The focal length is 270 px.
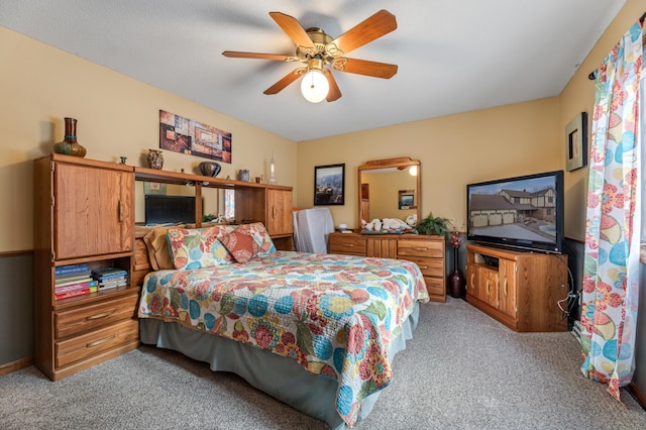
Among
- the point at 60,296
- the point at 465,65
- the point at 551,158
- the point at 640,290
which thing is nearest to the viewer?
the point at 640,290

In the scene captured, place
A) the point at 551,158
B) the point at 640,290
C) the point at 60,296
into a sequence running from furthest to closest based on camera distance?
the point at 551,158 → the point at 60,296 → the point at 640,290

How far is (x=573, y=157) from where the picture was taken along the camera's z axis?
8.60 ft

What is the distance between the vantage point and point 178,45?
2096mm

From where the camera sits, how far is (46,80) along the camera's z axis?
2.09m

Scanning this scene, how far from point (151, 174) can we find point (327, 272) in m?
1.85

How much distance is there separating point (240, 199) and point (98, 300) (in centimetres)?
195

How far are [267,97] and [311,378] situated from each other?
110 inches

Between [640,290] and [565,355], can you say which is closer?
[640,290]

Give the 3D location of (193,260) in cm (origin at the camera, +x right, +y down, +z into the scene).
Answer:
(-115, 41, 237)

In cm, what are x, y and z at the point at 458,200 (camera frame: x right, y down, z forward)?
(187, -20, 366)

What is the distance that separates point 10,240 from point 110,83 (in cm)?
153

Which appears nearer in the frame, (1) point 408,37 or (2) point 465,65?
(1) point 408,37

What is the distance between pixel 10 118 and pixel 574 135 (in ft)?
15.7

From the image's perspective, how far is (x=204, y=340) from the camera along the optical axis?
1966mm

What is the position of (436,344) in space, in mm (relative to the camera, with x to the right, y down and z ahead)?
(976, 1115, 2283)

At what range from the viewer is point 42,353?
1915mm

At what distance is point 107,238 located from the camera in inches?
82.7

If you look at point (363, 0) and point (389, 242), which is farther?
point (389, 242)

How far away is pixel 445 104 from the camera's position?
3266 mm

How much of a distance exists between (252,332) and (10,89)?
2483 mm

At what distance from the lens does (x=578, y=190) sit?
2518mm

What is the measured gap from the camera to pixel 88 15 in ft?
5.85
